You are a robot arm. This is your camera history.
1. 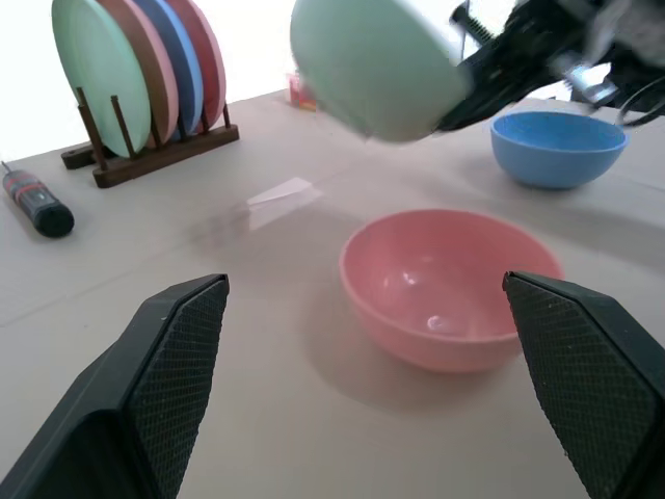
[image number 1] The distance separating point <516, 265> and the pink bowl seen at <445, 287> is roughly 2 in.
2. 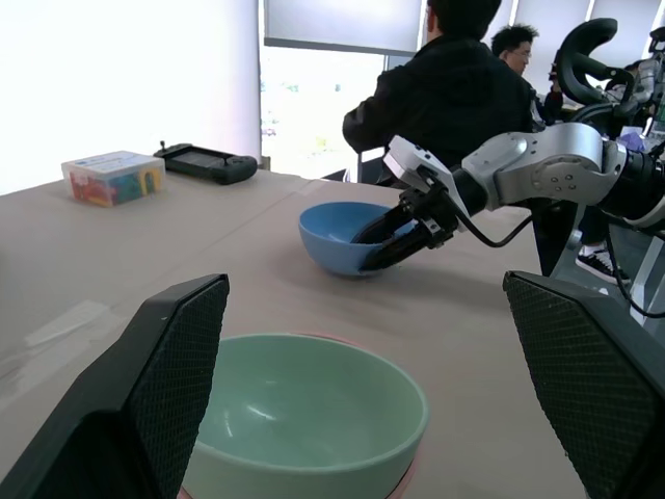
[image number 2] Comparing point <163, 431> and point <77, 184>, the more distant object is point <77, 184>.
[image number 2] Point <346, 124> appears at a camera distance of 40 in.
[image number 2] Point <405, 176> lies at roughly 15 in from the camera.
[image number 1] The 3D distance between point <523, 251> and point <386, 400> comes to 5 in.
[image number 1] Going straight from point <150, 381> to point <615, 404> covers 3 in.
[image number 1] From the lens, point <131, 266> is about 14 in away.
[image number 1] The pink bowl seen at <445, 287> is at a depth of 12 in.
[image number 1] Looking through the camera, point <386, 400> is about 9 in away.
